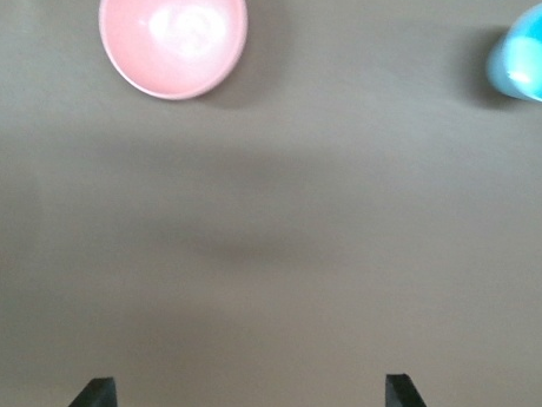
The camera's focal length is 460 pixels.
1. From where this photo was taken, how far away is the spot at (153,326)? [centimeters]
Roughly 52.3 cm.
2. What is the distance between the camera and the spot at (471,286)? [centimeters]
Estimated at 46.3 cm.
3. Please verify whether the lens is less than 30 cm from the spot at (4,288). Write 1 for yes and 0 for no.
0
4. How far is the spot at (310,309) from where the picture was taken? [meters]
It's roughly 0.491 m from the lens.
